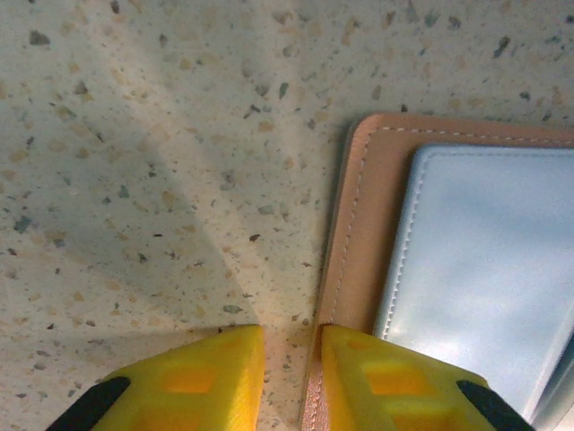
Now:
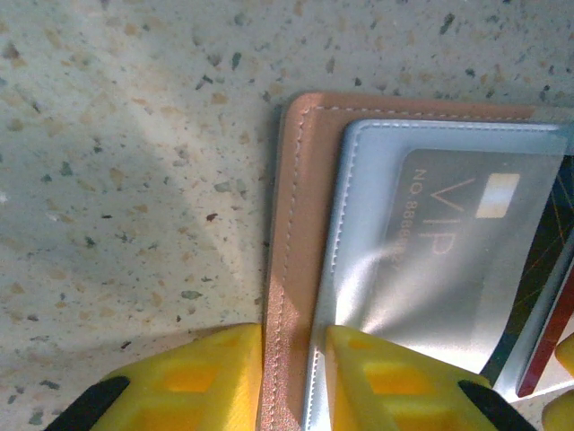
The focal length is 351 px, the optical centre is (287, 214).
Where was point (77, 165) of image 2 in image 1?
[133, 188]
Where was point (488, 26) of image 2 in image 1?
[547, 48]
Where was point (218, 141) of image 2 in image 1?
[263, 166]
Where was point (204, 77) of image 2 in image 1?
[251, 107]
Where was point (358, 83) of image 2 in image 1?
[404, 110]
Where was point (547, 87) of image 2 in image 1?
out of view
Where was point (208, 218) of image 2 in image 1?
[251, 239]
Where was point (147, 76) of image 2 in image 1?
[199, 107]
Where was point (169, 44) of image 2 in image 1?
[221, 77]
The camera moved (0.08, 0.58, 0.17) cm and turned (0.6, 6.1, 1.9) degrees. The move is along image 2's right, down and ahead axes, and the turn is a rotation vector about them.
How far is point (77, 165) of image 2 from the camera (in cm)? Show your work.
Same point in image 1: (133, 188)
Lens distortion: small
Without the rotation = (133, 188) rotated by (-0.6, -6.1, -1.9) degrees = (85, 196)
Parallax in y = 196 − 165 = 31 px
Pixels from centre = 196 − 214 = -18 px
Depth = (focal length × move down − pixels from centre × move ahead) / parallax = (351 × 0.58 − (-18) × 0.17) / 31 = (203.58 − (-3.06)) / 31 = 206.64 / 31 = 6.7 cm
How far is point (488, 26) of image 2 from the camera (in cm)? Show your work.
Same point in image 1: (547, 48)
Lens distortion: small
Without the rotation = (547, 48) rotated by (-0.6, -6.1, -1.9) degrees = (487, 56)
Parallax in y = 56 − 26 = 30 px
Pixels from centre = 56 − 214 = -158 px
Depth = (focal length × move down − pixels from centre × move ahead) / parallax = (351 × 0.58 − (-158) × 0.17) / 30 = (203.58 − (-26.86)) / 30 = 230.44 / 30 = 7.7 cm
